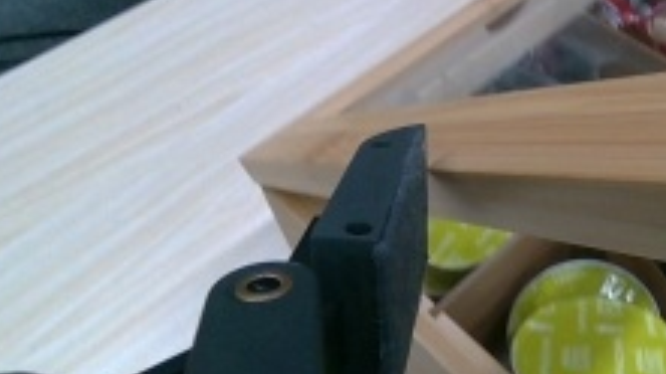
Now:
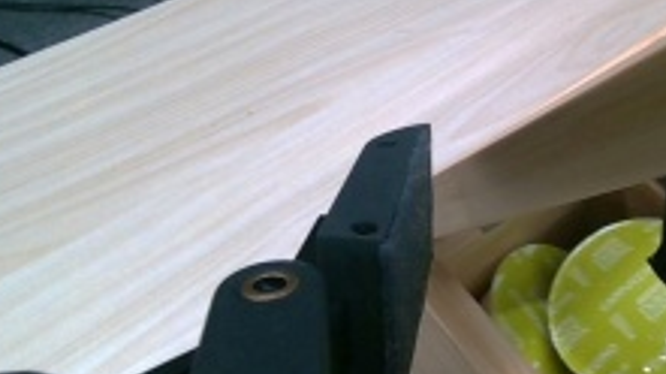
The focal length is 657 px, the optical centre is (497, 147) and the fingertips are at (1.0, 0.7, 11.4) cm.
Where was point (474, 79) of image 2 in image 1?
[374, 58]
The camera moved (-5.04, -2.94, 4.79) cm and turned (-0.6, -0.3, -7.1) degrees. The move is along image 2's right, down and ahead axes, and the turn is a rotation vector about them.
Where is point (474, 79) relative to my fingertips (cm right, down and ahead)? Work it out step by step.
Same point in image 1: (374, 58)
Lens distortion: small
With the camera's turn undone = (374, 58) rotated by (0.6, 0.3, 7.1) degrees = (390, 37)
Shift in x = 390 - 474 = -84 px
Pixels from centre = 390 - 497 = -107 px
Depth = (focal length * move right - pixels from centre * move ahead) / shift = (657 * (-5.04) - (-107) * 4.79) / (-84) = (-3311.28 - (-512.53)) / (-84) = -2798.75 / (-84) = 33.3 cm
Right of the camera = (x - centre x) * depth / focal length = (474 - 497) * 33.3 / 657 = -1.2 cm
Down from the camera = (y - centre y) * depth / focal length = (79 - 147) * 33.3 / 657 = -3.4 cm
From the fingertips = (right, down, depth) - fingertips = (-1.2, -3.4, 33.3) - (1.0, 0.7, 11.4) = (-2.2, -4.1, 21.9) cm
Between the fingers? no
